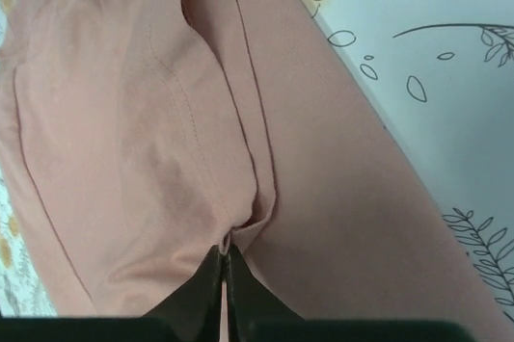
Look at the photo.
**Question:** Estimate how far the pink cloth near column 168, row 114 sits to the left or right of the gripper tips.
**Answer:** Best guess: 0.025 m to the left.

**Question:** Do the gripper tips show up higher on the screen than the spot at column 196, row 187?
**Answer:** No.

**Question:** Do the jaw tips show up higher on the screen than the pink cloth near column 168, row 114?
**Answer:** No.

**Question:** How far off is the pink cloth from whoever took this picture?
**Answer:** 0.165 m.

